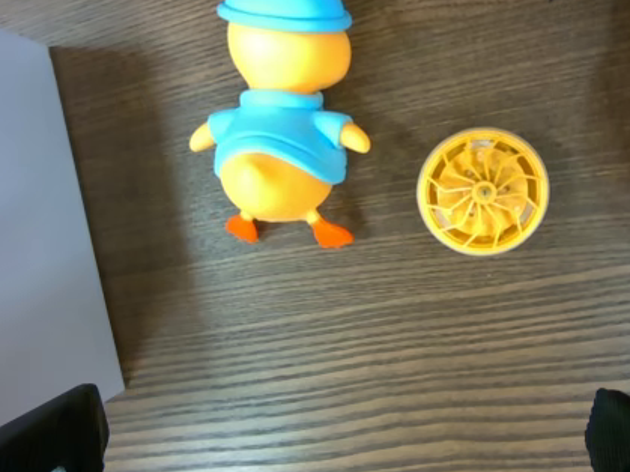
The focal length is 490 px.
Query: Can you confirm the jaws are lined up with the duck at x=281, y=113 to within 2 centimeters?
Result: no
Query: How should I move, left or right, to get my gripper in line with the yellow disc at x=483, y=193?
Result: right
Query: Approach-axis distance from fingertips to the yellow disc at x=483, y=193, please. Roughly is fine.
Result: 11 centimeters
Query: How far forward of the tool tip is the duck at x=281, y=113, along the tool axis? Roughly is fine.
Result: 13 centimeters
